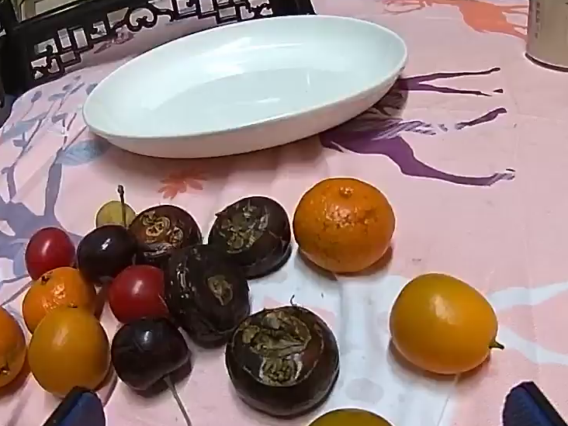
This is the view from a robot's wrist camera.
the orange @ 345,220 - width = 1.7 inches
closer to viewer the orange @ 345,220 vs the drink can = the orange
